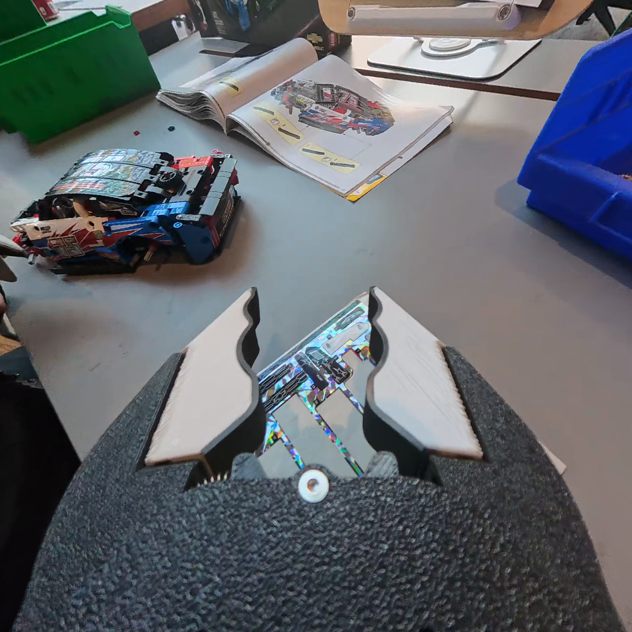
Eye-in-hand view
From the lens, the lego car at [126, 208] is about 236 mm away.
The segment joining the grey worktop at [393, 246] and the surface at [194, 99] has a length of 407 mm.
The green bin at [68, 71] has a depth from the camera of 459 mm.
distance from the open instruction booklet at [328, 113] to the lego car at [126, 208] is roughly 288 mm
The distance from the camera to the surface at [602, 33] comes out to 1658 mm.
